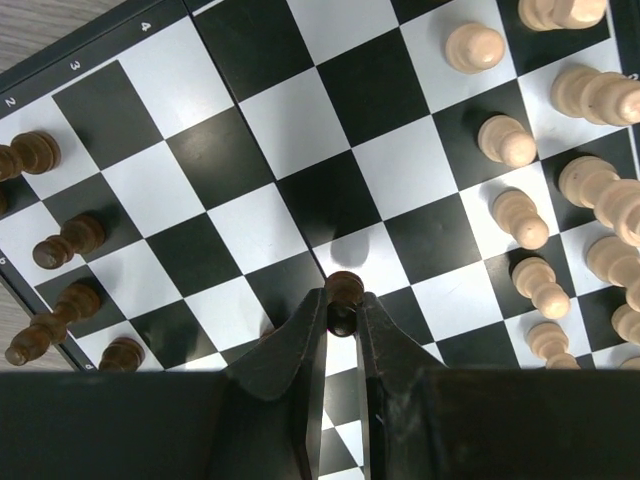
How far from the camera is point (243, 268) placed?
188mm

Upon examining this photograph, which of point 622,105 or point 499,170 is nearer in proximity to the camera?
point 622,105

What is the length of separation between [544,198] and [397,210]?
0.185 feet

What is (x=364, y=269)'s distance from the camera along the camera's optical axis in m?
0.181

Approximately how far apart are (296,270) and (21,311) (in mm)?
155

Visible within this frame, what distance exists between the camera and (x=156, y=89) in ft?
0.535

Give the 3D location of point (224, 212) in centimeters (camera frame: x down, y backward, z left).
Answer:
(-1.1, -17.9, 3.8)

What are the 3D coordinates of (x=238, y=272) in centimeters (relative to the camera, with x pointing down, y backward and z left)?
(1.4, -18.9, 3.5)

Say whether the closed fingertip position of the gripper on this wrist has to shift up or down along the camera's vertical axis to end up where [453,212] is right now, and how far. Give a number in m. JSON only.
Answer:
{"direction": "up", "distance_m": 0.031}

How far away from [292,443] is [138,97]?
0.146m

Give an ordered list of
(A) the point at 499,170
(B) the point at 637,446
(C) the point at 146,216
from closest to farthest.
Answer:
1. (B) the point at 637,446
2. (A) the point at 499,170
3. (C) the point at 146,216

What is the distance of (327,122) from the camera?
0.160 m

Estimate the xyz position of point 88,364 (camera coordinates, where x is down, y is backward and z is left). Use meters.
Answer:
(0.062, -0.221, 0.115)

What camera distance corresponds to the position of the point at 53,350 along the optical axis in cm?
24.2

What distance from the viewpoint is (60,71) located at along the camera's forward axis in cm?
16.5

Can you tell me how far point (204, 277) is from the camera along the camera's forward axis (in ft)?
0.631

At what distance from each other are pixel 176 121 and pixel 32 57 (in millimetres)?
57

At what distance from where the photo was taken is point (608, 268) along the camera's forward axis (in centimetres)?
15.5

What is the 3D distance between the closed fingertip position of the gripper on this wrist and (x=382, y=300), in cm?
4.3

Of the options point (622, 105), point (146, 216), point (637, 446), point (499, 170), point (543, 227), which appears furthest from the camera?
point (146, 216)

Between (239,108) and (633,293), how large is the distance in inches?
6.03

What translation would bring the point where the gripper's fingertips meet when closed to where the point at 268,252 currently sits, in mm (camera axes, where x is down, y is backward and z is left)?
(-15, -35, 28)

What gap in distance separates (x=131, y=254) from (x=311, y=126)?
0.318 ft

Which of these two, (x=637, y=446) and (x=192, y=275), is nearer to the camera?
(x=637, y=446)

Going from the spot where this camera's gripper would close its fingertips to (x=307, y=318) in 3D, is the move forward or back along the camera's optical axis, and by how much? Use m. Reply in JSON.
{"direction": "back", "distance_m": 0.039}

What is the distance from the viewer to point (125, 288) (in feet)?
0.655
